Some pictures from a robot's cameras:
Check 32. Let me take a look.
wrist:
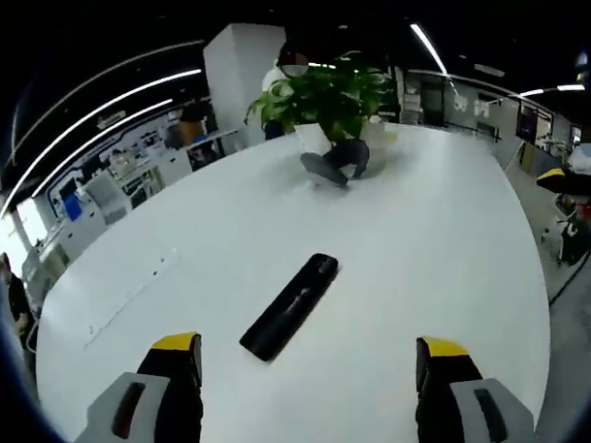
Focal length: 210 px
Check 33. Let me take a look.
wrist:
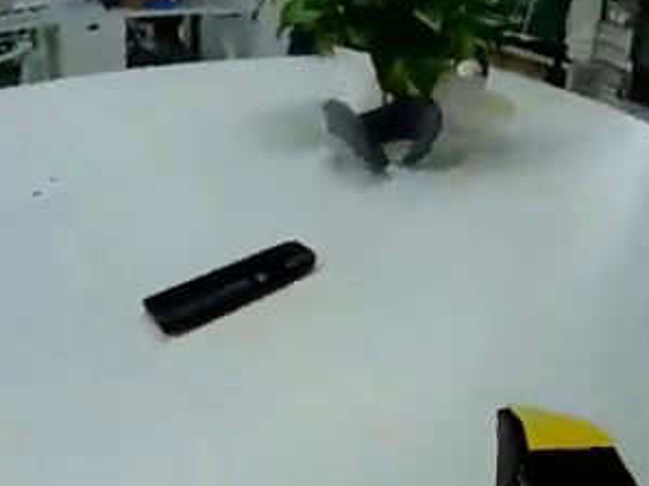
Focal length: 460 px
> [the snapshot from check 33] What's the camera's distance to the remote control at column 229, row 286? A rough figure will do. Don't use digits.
three hundred fifty-six millimetres
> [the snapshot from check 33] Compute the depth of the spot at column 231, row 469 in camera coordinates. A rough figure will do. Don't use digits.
two hundred thirty-six millimetres
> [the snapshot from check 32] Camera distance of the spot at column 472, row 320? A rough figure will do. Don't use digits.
one hundred forty-seven millimetres
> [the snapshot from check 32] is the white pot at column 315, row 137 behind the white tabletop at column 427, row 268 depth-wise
yes
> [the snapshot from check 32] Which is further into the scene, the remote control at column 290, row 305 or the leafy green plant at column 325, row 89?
the leafy green plant
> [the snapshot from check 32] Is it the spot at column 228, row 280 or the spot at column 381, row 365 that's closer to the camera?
the spot at column 381, row 365
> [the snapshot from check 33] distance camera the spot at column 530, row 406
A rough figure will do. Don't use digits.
two hundred ninety-three millimetres
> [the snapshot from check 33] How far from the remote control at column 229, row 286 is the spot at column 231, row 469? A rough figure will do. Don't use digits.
one hundred fifty-six millimetres
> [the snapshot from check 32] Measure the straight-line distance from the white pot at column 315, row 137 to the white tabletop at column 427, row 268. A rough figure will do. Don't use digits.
four hundred twenty-seven millimetres
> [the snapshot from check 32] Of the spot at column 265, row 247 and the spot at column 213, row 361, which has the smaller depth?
the spot at column 213, row 361
